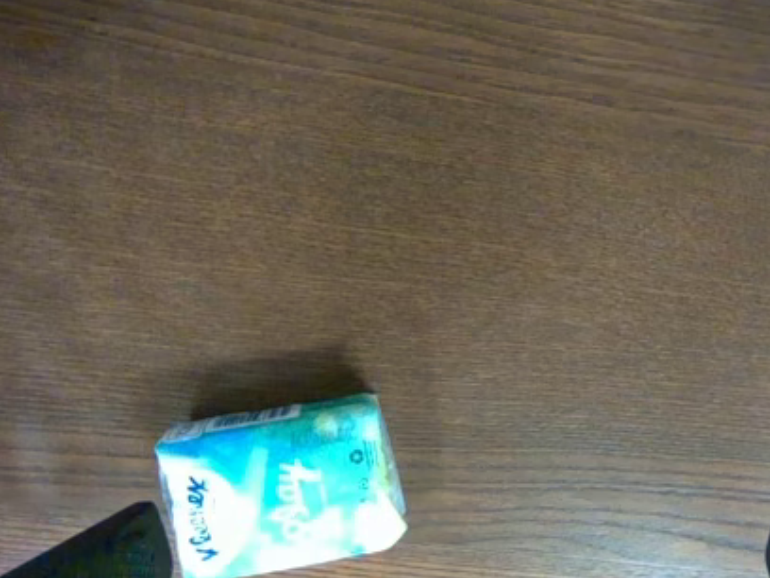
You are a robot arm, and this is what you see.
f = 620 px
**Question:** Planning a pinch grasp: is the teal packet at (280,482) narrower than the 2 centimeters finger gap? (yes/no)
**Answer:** No

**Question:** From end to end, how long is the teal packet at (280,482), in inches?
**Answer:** 3.0 inches, roughly.

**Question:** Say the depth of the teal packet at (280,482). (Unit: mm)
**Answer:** Approximately 201 millimeters.

